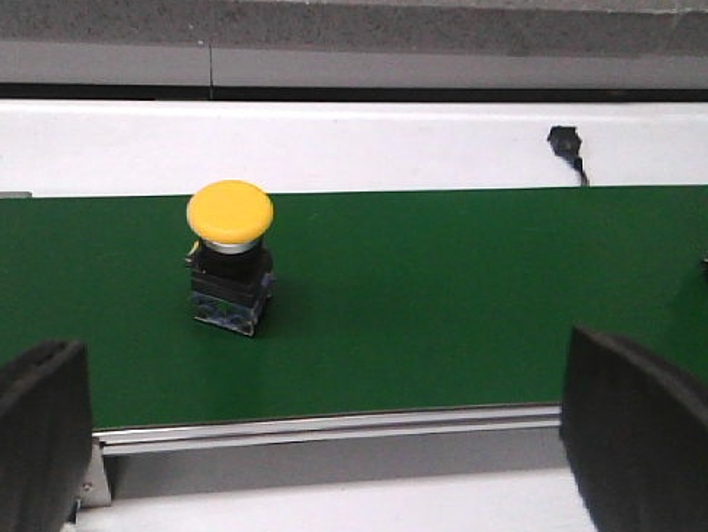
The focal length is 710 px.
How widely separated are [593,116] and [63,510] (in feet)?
1.99

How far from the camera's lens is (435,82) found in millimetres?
608

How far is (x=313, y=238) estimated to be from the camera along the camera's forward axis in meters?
0.41

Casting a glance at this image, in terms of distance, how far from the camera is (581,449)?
4.13 inches

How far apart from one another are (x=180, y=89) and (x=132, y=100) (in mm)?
41

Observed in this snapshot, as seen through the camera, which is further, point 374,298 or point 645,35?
point 645,35

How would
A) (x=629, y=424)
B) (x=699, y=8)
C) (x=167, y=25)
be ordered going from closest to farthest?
(x=629, y=424)
(x=167, y=25)
(x=699, y=8)

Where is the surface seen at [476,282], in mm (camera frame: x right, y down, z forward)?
(68, 9, 400)

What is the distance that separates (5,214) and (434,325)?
24.4cm

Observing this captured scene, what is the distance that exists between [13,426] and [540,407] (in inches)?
12.17

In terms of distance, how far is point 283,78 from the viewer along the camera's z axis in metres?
0.59

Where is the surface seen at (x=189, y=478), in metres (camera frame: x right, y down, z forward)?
(-0.087, 0.111, 0.384)

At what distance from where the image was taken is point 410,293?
390mm

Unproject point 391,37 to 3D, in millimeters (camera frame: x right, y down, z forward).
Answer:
(30, -181, 559)

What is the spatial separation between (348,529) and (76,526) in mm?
135

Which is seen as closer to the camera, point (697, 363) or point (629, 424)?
point (629, 424)

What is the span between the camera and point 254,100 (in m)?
0.60

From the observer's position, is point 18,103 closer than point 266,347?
No

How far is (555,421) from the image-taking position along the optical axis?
14.46 inches

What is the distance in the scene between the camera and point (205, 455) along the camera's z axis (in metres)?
0.39

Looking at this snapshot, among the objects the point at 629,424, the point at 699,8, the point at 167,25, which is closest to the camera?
the point at 629,424

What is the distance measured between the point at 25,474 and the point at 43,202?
35.3cm

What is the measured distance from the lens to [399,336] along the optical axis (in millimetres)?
370
